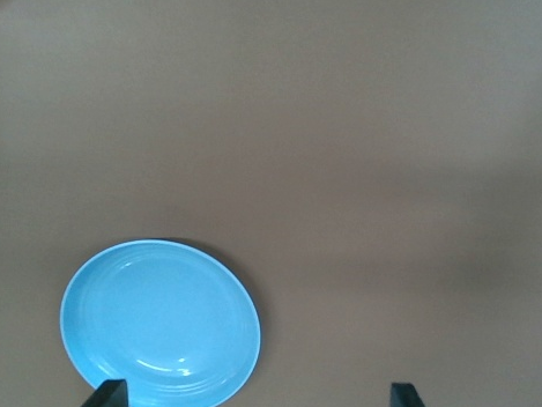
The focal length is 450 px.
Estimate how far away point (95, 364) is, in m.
0.472
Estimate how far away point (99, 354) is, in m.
0.471
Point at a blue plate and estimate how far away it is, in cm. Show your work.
Position in the image: (157, 316)
Endpoints: (74, 277), (249, 376)
Size in the image = sqrt((249 - 74)^2 + (376 - 277)^2) = 201 px
True size: about 19.9 cm
Depth = focal length * true size / size in the image = 450 * 19.9 / 201 = 44.6 cm
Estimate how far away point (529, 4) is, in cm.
37.1
